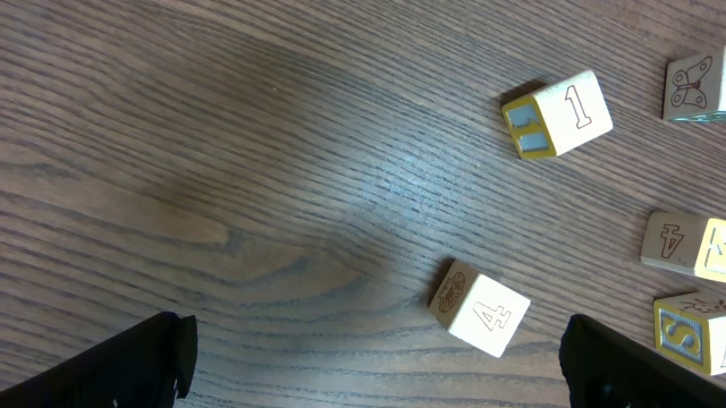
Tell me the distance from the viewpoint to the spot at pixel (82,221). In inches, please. 6.5 inches.
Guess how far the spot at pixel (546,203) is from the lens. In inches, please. 7.7 inches.
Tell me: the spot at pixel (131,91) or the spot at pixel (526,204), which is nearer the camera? The spot at pixel (131,91).
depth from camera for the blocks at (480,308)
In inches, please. 6.4 inches.
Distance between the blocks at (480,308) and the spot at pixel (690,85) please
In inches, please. 6.3 inches.
